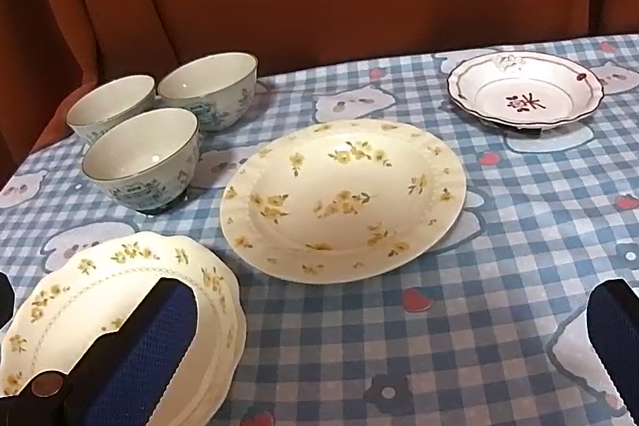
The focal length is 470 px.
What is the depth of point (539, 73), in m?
0.565
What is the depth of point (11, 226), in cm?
42.8
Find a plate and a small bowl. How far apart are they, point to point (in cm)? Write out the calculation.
Plate: at (336, 203), depth ~ 41.5 cm
Small bowl: at (212, 99), depth ~ 48.7 cm
Offset in the image plane ~ 17.8 cm
Depth offset = 48.7 - 41.5 = 7.2 cm
Straight-line distance = sqrt(offset in the image plane**2 + depth offset**2) = sqrt(17.8**2 + 7.2**2) = 19.2 cm
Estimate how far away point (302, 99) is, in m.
0.601
